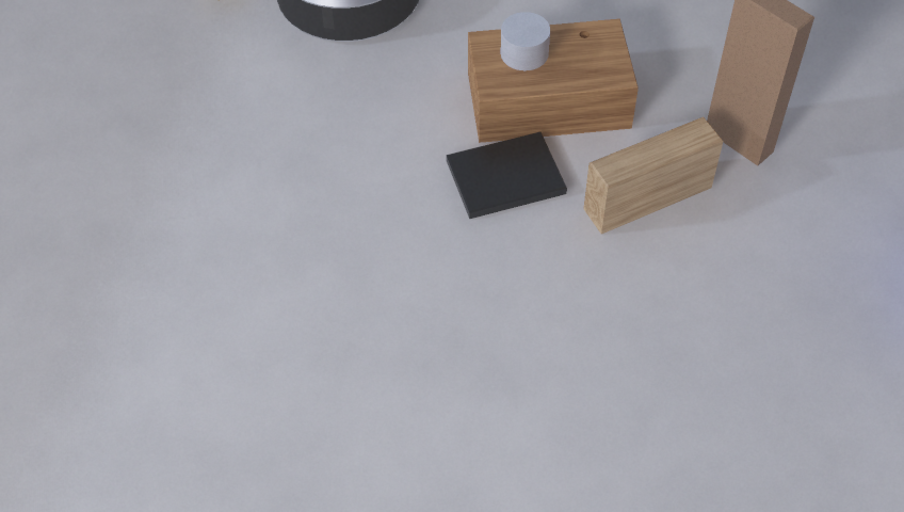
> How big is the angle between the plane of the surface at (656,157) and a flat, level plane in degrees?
Roughly 0°
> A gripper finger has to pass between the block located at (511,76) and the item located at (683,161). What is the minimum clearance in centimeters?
Roughly 4 cm
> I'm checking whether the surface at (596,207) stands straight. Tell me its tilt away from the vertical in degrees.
Roughly 0°
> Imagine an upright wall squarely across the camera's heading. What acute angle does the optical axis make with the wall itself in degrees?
Roughly 35°
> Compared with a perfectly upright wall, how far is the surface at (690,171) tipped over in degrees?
Roughly 0°
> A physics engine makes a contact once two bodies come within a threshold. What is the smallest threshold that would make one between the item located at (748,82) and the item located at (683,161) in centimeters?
Roughly 2 cm
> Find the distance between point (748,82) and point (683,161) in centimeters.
Roughly 5 cm
